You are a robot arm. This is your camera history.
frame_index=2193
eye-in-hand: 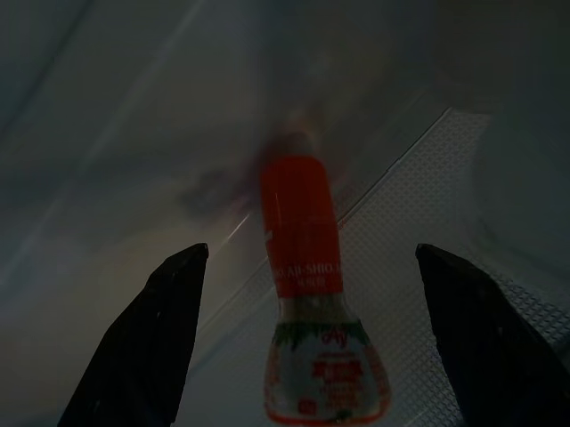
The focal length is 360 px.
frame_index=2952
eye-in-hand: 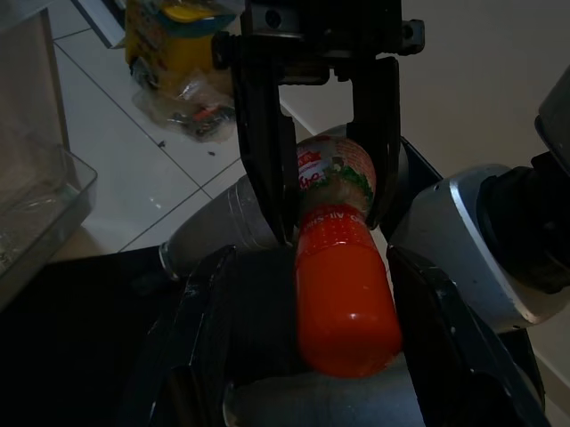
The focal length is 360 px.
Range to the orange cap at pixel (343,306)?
3.4 in.
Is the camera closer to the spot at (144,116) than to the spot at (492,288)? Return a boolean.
False
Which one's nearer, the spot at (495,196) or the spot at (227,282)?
The spot at (227,282).
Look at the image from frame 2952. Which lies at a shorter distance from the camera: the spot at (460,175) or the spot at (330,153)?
The spot at (330,153).
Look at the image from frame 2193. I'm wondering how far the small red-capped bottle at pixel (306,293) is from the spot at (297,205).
1.3 in.
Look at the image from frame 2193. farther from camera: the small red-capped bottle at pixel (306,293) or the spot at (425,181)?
The spot at (425,181).
